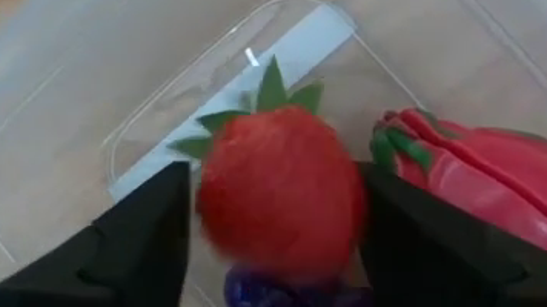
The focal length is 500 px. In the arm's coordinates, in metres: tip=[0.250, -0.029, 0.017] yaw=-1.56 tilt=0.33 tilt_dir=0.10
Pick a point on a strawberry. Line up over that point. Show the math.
Strawberry: at (281, 194)
Where the gripper would land: (275, 187)
Gap right in the picture ≈ -0.001 m
Gap up in the picture ≈ 0.005 m
Picture right, in the arm's axes = (cos(yaw), sin(yaw)) = (cos(-1.56), sin(-1.56)) = (0.011, -1.000)
Picture up, in the arm's axes = (-sin(yaw), cos(yaw)) = (1.000, 0.011)
Move = gap right × picture right + gap up × picture up = -0.001 × (0.011, -1.000) + 0.005 × (1.000, 0.011) = (0.005, 0.001) m
Target = tip + move = (0.250, -0.029) + (0.005, 0.001) = (0.255, -0.028) m
Length of the move = √(0.005² + 0.001²) = 0.005 m
Lined up to begin with (within 0.02 m)? 0.005 < 0.02, so yes
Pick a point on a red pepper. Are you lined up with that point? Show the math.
Red pepper: at (503, 189)
Where the gripper would land: (275, 187)
Gap right in the picture ≈ 0.045 m
Gap up in the picture ≈ 0.002 m
Picture right, in the arm's axes = (cos(yaw), sin(yaw)) = (cos(-1.56), sin(-1.56)) = (0.011, -1.000)
Picture up, in the arm's axes = (-sin(yaw), cos(yaw)) = (1.000, 0.011)
Move = gap right × picture right + gap up × picture up = 0.045 × (0.011, -1.000) + 0.002 × (1.000, 0.011) = (0.002, -0.045) m
Target = tip + move = (0.250, -0.029) + (0.002, -0.045) = (0.252, -0.074) m
Length of the move = √(0.002² + (-0.045)²) = 0.045 m
Lined up (within 0.02 m)? 0.045 ≥ 0.02, so no
